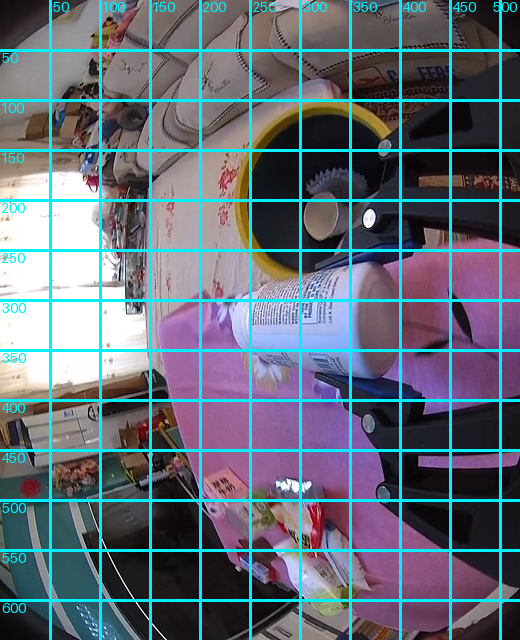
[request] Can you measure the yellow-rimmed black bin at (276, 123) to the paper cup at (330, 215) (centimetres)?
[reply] 17.5cm.
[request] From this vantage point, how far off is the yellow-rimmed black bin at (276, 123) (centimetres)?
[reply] 24.5cm.
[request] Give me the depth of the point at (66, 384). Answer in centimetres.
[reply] 201.5cm.
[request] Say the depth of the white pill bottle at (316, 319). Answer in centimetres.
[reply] 8.9cm.
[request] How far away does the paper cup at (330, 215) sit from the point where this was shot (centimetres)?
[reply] 36.6cm.
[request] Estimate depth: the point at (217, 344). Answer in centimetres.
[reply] 31.5cm.
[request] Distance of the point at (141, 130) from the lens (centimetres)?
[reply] 131.9cm.
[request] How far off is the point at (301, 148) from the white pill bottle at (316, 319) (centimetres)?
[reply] 32.0cm.
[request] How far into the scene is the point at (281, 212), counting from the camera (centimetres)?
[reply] 35.0cm.
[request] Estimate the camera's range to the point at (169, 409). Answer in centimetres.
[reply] 218.6cm.
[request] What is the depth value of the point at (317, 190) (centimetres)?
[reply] 35.3cm.
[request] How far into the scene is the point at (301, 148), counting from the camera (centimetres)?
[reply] 28.7cm.
